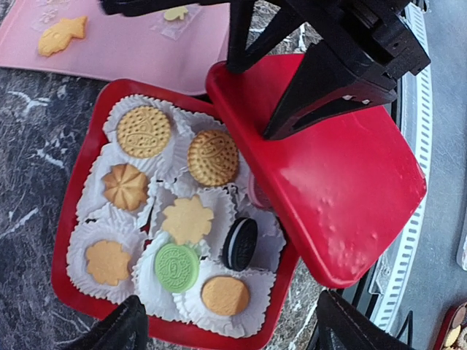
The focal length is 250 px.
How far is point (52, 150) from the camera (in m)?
0.208
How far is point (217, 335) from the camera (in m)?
0.190
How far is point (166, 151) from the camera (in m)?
0.217
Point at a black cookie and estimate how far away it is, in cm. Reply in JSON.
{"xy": [239, 243], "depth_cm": 18.7}
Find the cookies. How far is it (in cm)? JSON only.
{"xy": [211, 157], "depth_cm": 20.3}
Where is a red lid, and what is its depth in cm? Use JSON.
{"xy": [343, 182], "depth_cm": 16.0}
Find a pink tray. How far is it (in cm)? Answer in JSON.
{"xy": [130, 51], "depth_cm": 21.9}
